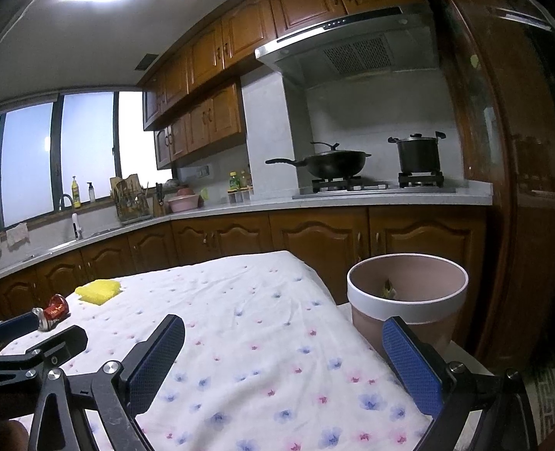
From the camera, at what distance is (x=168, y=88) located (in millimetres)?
1625

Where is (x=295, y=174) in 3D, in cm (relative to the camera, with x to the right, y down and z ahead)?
(10.1, -29.0, 131.7)

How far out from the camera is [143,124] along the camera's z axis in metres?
1.98

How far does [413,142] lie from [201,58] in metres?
1.49

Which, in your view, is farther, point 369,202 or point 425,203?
point 369,202

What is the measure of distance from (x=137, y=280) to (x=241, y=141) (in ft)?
4.60

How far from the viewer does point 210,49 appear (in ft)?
4.21

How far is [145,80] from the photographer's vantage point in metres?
1.82

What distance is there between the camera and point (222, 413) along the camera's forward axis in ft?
0.49

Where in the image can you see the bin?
[406,303]

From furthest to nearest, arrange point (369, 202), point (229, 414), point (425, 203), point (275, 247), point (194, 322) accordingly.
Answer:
point (275, 247) > point (369, 202) > point (425, 203) > point (194, 322) > point (229, 414)

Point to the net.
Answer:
[98,290]

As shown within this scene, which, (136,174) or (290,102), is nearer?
(290,102)

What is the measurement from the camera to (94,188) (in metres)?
1.64

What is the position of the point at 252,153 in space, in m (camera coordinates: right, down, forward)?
(-0.162, -0.463, 1.469)

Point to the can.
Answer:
(54, 311)

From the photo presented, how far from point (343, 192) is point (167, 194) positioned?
1649 mm

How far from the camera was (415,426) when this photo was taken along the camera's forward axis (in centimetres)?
10.2

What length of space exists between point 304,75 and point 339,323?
1429mm

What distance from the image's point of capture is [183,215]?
1500 mm
